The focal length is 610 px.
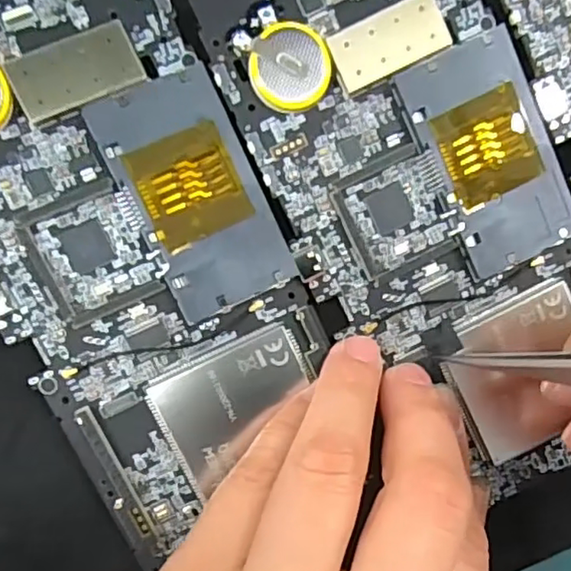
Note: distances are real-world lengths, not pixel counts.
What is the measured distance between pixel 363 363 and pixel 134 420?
0.205ft

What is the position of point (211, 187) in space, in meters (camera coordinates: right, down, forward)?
(-0.018, -0.023, 0.169)

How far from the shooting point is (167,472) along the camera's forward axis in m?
0.163

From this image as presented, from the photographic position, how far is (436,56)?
16.9cm

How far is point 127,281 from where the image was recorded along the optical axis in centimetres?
16.6

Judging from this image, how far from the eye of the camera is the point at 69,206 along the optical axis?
0.547 feet

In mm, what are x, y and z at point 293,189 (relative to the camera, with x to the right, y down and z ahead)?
(3, -24, 171)

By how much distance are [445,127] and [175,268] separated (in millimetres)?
79

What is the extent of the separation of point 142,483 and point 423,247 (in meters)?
0.100

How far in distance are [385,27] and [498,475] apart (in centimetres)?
12.4

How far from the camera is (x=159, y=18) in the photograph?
173 mm

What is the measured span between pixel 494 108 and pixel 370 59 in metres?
0.035

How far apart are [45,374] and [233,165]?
72mm

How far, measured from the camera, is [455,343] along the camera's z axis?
0.167m

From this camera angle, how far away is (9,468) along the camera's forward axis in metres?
0.166

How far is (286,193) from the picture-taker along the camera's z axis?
17.1cm

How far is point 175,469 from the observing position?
16.3 centimetres

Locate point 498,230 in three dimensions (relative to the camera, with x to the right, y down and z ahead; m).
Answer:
(0.058, -0.014, 0.167)
